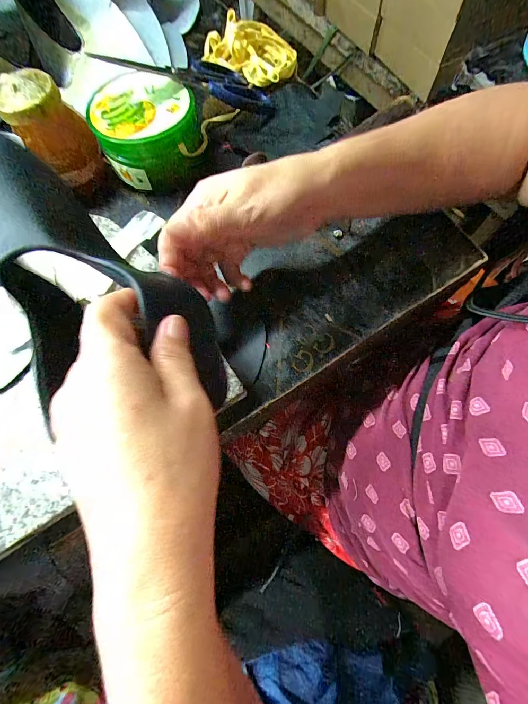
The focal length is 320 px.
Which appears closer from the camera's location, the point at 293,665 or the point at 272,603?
the point at 293,665

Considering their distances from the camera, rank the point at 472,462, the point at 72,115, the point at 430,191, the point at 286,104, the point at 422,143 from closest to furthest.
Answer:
the point at 472,462, the point at 422,143, the point at 430,191, the point at 72,115, the point at 286,104

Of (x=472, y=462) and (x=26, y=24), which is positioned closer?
(x=472, y=462)

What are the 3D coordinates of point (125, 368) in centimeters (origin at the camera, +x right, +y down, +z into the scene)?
(-5.5, 0.7, 12.7)

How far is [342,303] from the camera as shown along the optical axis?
0.289 meters

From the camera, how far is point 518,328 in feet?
0.752

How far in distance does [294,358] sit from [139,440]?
177 mm

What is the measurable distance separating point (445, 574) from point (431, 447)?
0.091 metres

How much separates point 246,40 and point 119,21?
15.7 cm

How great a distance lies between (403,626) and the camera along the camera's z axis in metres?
0.372

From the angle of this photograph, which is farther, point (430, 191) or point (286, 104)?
point (286, 104)

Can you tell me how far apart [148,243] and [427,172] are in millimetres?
249

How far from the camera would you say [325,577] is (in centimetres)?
40.7

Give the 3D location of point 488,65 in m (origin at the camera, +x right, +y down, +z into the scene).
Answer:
(0.349, -0.445, 0.497)

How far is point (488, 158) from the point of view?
25.0 centimetres

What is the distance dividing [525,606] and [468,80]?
26.45 inches

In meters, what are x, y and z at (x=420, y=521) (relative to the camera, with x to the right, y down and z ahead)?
(0.129, 0.140, 0.264)

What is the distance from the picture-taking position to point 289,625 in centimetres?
35.8

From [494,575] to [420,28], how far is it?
113.5 cm

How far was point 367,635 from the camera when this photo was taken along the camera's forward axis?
0.358m

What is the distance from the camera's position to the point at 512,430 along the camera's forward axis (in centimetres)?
20.9

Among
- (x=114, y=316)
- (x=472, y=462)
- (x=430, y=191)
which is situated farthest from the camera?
(x=430, y=191)

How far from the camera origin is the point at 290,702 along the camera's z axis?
0.284 meters
